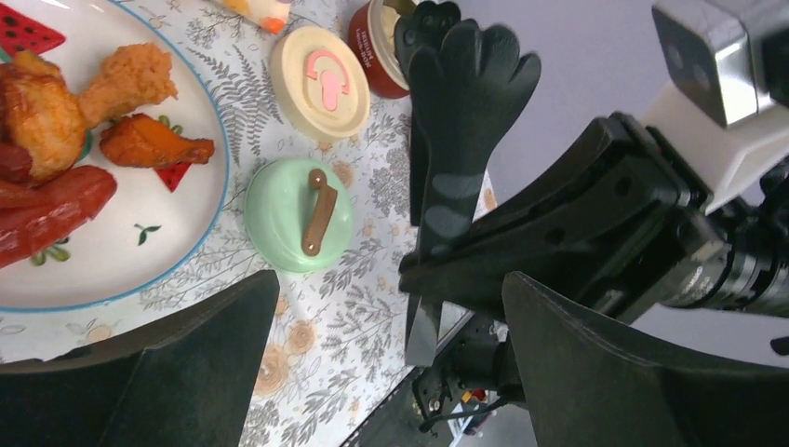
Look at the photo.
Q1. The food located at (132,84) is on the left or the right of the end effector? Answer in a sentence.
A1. To bring the tool in line with the food located at (132,84), nudge it left.

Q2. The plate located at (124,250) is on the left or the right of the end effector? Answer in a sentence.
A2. To bring the tool in line with the plate, nudge it left.

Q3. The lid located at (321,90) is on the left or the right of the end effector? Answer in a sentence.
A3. To bring the tool in line with the lid located at (321,90), nudge it left.

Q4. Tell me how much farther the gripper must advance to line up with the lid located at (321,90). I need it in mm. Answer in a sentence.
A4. Along where the gripper points, the separation between its tips and the lid located at (321,90) is 280 millimeters.

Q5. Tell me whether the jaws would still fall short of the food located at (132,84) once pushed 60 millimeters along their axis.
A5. Yes

